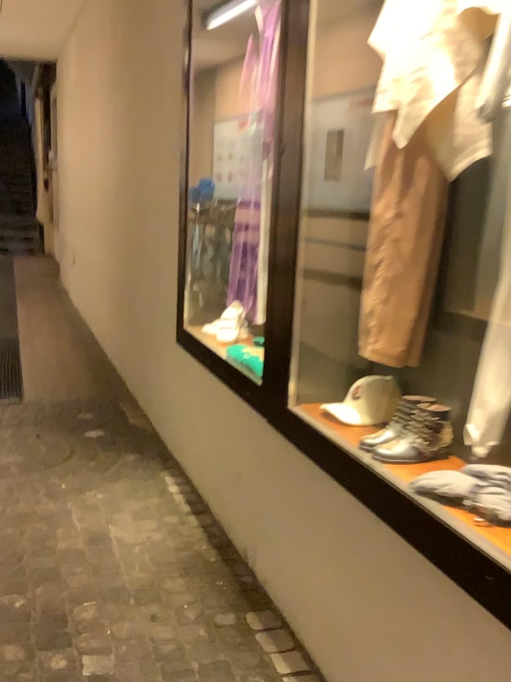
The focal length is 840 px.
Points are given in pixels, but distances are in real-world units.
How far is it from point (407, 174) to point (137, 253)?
8.79 feet

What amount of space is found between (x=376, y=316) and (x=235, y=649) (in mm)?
987

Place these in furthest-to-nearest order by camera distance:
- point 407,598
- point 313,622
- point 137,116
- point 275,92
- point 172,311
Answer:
point 137,116 > point 172,311 > point 275,92 > point 313,622 > point 407,598

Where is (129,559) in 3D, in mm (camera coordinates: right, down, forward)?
(-422, 733, 2774)

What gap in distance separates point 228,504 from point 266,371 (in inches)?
27.5

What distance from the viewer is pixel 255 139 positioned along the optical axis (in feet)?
10.5

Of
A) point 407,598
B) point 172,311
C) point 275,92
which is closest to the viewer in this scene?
point 407,598

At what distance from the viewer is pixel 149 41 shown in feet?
14.0

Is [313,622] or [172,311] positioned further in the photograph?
[172,311]

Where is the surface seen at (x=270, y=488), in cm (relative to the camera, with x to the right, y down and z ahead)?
(5, 45, 255)

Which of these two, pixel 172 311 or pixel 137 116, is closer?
pixel 172 311

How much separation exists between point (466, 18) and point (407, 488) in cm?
103

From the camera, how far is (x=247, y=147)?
3.29 m

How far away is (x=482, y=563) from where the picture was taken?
1.46 m

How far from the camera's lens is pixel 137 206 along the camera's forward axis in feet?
15.0

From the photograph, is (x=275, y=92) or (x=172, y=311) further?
(x=172, y=311)

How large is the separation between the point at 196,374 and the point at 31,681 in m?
1.56

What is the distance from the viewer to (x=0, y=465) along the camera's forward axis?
3.55 meters

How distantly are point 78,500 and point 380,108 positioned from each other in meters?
1.92

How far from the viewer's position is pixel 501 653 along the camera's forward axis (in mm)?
1390

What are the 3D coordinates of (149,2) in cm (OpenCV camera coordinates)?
(-53, -170, 430)

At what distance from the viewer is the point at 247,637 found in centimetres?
232

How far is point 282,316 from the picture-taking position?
2435mm
